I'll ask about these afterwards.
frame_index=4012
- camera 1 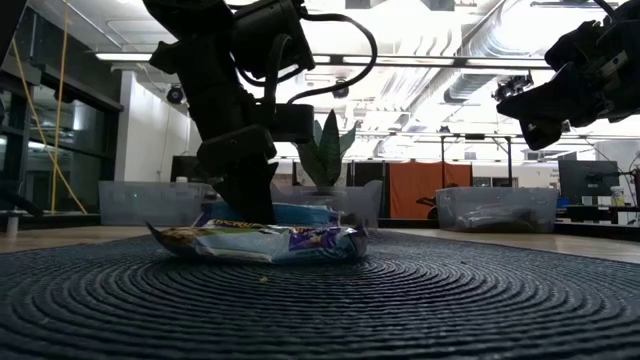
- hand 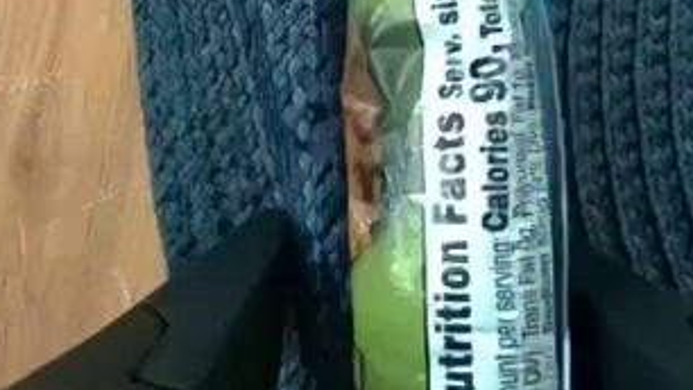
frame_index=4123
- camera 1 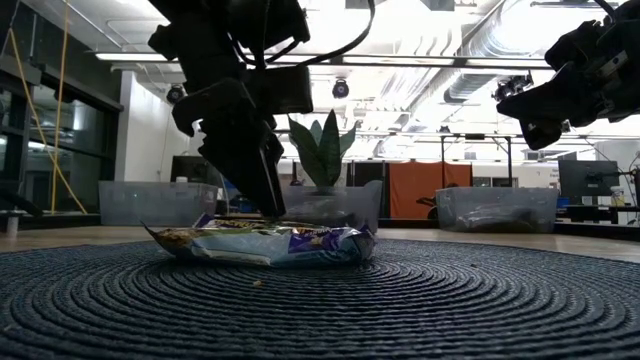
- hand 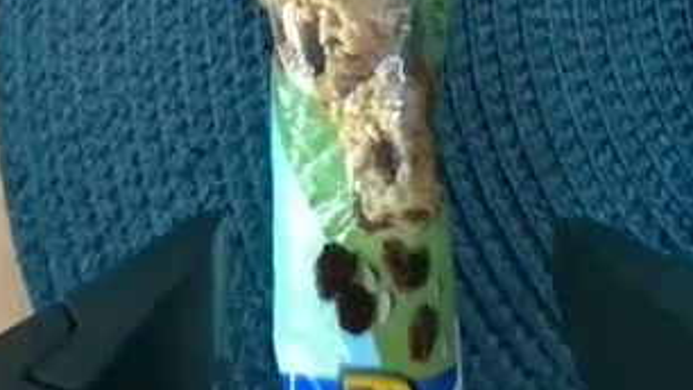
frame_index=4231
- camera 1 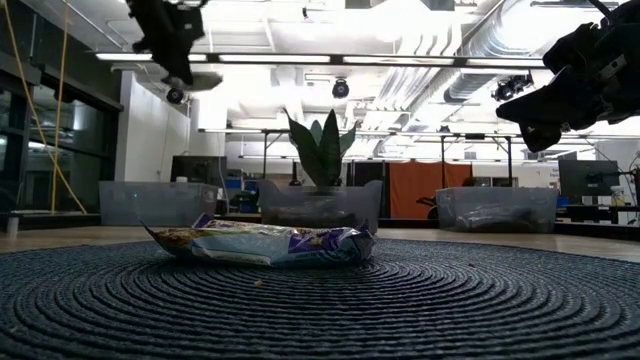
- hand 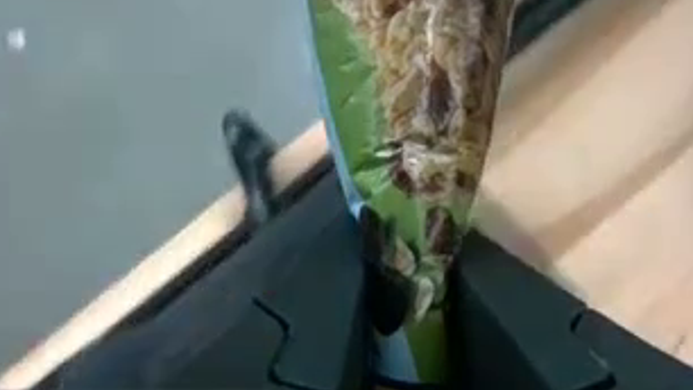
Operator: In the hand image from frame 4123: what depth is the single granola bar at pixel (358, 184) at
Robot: around 11.7 cm
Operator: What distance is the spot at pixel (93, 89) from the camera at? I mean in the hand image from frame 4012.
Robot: around 10.9 cm
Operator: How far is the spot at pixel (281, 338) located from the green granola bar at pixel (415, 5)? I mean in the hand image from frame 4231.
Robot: around 4.5 cm
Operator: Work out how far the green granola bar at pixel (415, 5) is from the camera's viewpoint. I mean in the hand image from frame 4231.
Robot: around 8.9 cm
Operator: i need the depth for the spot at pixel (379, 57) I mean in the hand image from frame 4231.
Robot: around 9.1 cm
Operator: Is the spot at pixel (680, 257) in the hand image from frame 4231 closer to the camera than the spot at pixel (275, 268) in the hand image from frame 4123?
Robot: no
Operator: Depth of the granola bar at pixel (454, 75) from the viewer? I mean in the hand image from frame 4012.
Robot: around 7.4 cm
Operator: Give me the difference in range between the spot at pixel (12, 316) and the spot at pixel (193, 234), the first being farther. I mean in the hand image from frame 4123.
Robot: around 4.3 cm
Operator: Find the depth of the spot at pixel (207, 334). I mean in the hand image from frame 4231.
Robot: around 34.0 cm
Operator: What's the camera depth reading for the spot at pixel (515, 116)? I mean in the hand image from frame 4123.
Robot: around 13.7 cm
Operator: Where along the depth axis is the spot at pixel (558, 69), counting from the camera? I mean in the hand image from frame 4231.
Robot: around 40.7 cm
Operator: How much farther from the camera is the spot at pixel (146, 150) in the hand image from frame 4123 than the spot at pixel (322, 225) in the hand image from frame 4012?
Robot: 4.3 cm
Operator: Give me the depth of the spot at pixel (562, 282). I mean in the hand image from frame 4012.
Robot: around 7.9 cm
